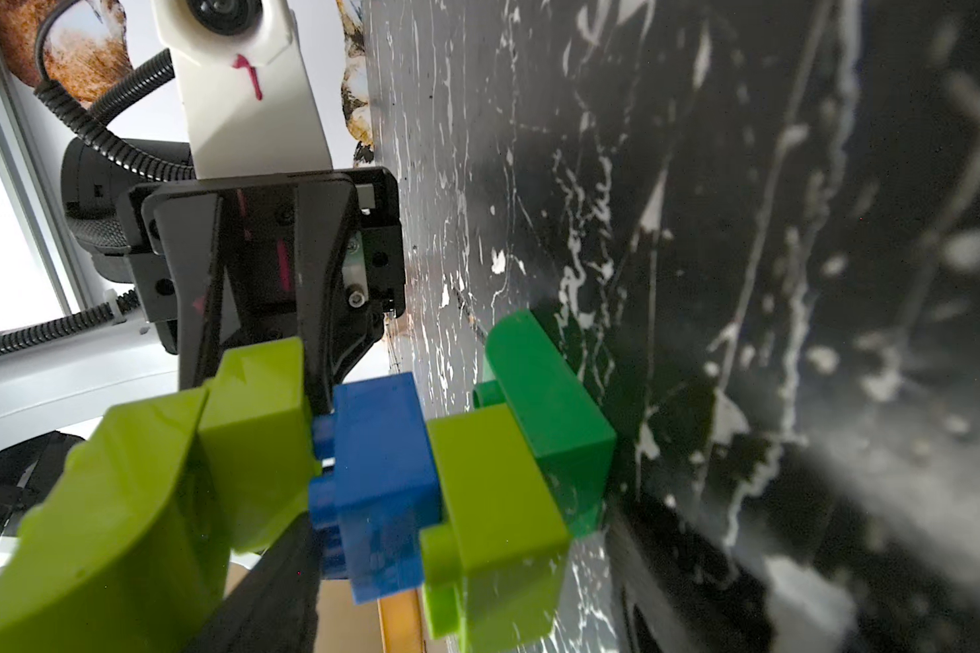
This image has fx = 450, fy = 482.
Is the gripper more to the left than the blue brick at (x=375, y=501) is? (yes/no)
No

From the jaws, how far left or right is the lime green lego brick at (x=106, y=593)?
Left 5.1 centimeters

